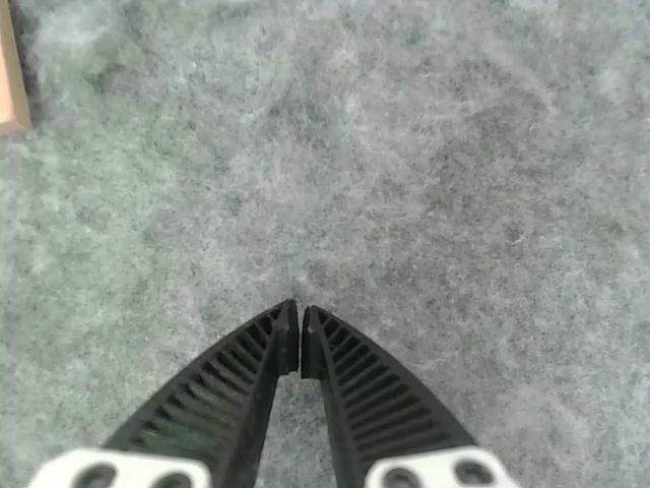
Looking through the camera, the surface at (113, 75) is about 134 millimeters away.
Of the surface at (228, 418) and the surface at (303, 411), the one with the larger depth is the surface at (303, 411).
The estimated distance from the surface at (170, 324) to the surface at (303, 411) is 45 millimeters.
